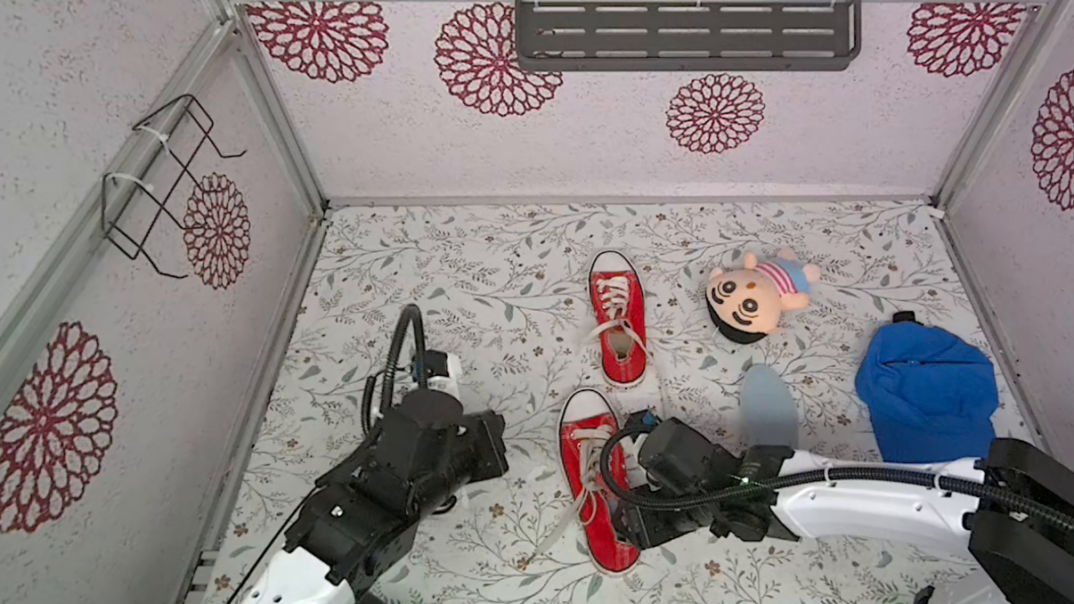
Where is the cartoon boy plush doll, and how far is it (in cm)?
(746, 301), 98.7 cm
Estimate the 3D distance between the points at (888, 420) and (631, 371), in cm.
37.0
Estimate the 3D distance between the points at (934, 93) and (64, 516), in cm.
132.1
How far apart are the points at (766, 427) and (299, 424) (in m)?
0.673
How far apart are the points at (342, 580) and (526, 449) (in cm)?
43.2
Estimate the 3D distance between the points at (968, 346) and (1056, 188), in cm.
26.8
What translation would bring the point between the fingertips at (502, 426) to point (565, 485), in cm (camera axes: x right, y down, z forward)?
7.1, 10.0, 8.5
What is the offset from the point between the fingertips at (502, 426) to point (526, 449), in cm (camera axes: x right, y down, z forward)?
1.3, 6.6, 13.7
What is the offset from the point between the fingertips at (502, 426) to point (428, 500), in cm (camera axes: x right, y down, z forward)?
-4.0, 2.3, -18.6
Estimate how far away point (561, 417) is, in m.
0.925
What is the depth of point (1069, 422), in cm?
96.4
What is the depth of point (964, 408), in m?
0.940
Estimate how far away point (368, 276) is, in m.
1.130
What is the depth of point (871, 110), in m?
1.144
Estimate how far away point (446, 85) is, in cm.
108.8
